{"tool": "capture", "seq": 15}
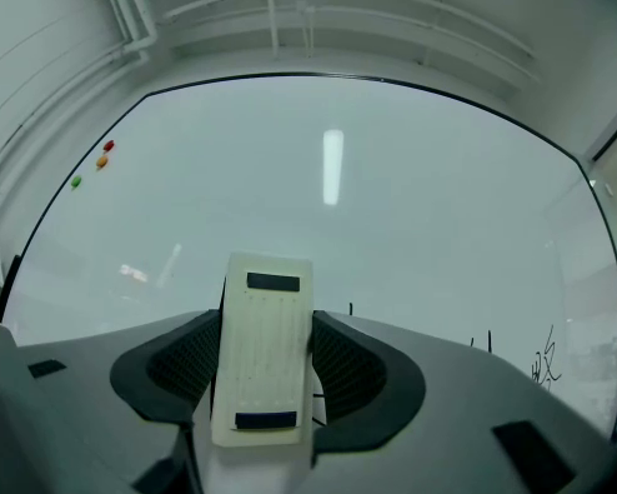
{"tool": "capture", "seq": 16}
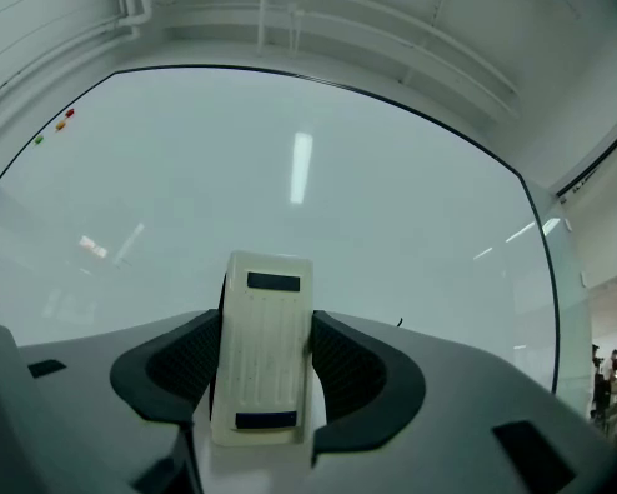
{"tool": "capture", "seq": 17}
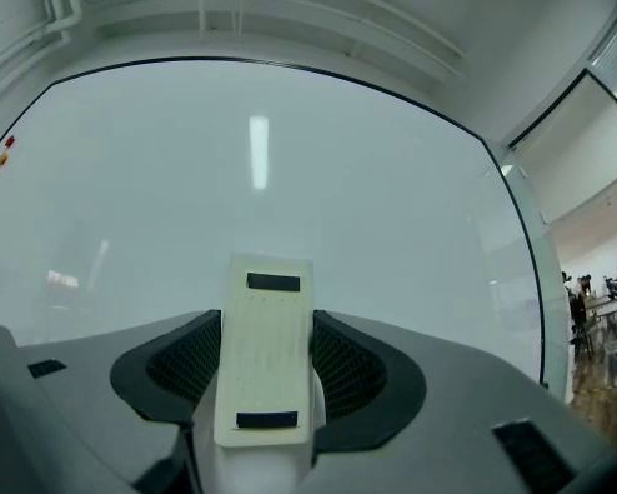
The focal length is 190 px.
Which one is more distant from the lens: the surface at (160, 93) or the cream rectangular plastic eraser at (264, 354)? The surface at (160, 93).
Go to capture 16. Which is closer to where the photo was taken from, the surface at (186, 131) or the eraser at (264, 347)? The eraser at (264, 347).
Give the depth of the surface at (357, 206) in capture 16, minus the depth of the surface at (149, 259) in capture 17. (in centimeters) 7.1 centimeters.
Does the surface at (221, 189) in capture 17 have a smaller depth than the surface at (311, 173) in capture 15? Yes.
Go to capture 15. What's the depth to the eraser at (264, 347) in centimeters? 10.5 centimeters.
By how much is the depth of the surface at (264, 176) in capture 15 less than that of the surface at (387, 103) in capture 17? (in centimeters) 10.2 centimeters.
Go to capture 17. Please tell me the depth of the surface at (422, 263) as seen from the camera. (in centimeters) 18.2 centimeters.
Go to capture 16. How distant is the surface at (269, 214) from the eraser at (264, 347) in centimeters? 10.5 centimeters.
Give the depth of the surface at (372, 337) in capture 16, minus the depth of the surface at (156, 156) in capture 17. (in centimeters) -5.4 centimeters.
